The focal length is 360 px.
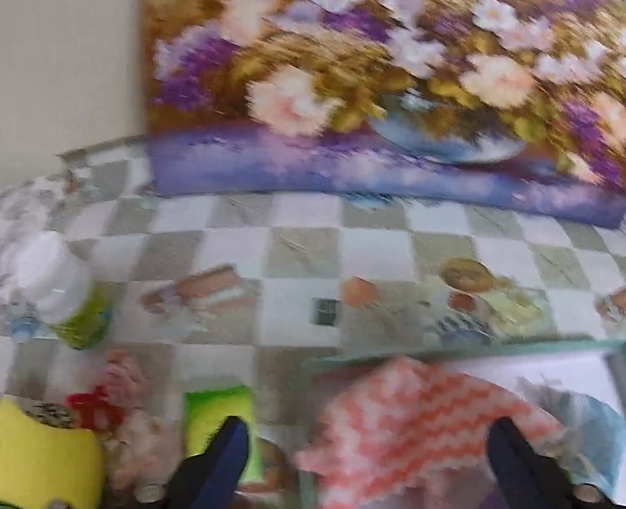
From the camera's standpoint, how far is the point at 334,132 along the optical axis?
0.343m

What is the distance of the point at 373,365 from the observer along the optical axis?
226mm

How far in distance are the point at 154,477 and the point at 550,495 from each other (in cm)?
23.6

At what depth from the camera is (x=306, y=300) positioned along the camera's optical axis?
29.2 cm

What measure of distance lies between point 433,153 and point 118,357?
0.343 m

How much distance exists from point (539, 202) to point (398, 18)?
0.259 m

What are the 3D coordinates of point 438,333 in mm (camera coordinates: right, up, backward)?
(99, -62, -268)

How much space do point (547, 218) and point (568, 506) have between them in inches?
15.59

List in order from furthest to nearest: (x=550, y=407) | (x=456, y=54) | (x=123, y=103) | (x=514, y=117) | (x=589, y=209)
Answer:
(x=123, y=103) > (x=589, y=209) > (x=514, y=117) > (x=456, y=54) > (x=550, y=407)

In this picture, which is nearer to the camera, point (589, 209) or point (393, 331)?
point (393, 331)

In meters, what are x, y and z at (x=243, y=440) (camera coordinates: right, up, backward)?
(-0.024, -0.057, -0.101)

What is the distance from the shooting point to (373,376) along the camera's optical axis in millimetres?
193

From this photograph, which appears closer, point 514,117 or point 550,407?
point 550,407

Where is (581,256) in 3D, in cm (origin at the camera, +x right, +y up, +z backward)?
(30.1, 1.3, -32.6)

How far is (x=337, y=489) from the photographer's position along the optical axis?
170 mm

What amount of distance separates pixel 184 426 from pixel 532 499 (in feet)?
0.754

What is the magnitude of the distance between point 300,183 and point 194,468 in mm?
320

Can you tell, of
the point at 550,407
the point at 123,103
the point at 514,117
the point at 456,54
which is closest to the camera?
the point at 550,407

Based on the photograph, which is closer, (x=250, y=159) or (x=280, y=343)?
(x=280, y=343)

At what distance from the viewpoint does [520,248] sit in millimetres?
331

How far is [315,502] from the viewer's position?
16.9 cm

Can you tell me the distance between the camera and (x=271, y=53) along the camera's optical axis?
302mm

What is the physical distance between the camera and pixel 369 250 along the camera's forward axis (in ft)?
1.069
